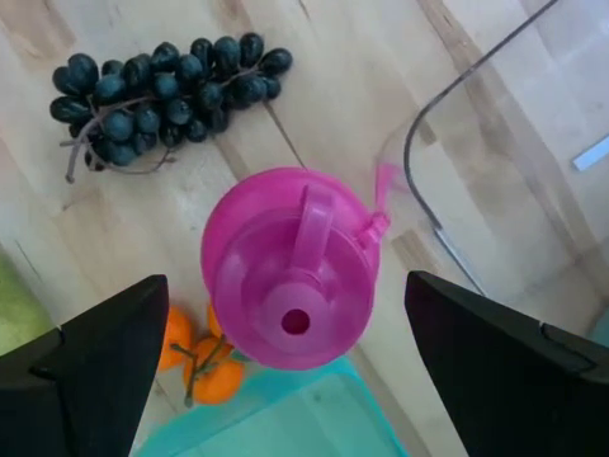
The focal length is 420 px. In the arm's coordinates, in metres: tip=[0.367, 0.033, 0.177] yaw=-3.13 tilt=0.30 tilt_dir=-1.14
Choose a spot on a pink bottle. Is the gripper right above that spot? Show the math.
Pink bottle: at (292, 271)
Where the gripper would land: (298, 297)
Gap right in the image ~ -0.001 m
Gap up in the image ~ 0.008 m
Image right, in the arm's axes = (cos(yaw), sin(yaw)) = (cos(-3.13), sin(-3.13)) = (-1.000, -0.012)
Image up, in the arm's axes = (-sin(yaw), cos(yaw)) = (0.012, -1.000)
Move = gap right * image right + gap up * image up = -0.001 * (-1.000, -0.012) + 0.008 * (0.012, -1.000) = (0.001, -0.008) m
Goal = tip + move = (0.367, 0.033) + (0.001, -0.008) = (0.368, 0.025) m
Length of the move = sqrt(0.001**2 + (-0.008)**2) = 0.008 m
Lined up (within 0.02 m)? 0.008 < 0.02, so yes
